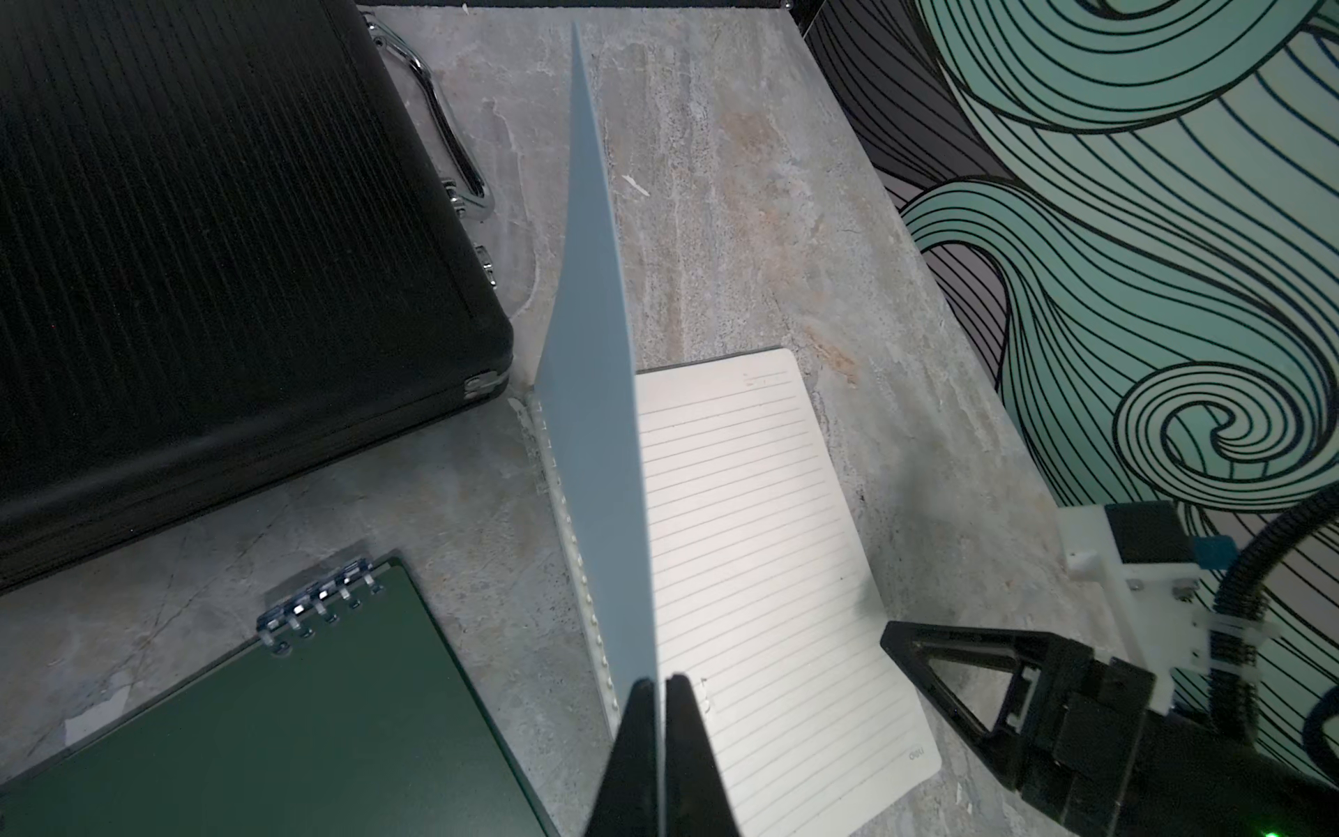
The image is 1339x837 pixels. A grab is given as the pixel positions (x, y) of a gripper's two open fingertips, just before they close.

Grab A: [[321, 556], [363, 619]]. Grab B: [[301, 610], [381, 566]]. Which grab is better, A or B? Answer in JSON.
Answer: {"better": "A", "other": "finger_hits_object"}

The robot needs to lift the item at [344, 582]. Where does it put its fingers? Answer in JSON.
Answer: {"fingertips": [[301, 544], [371, 640]]}

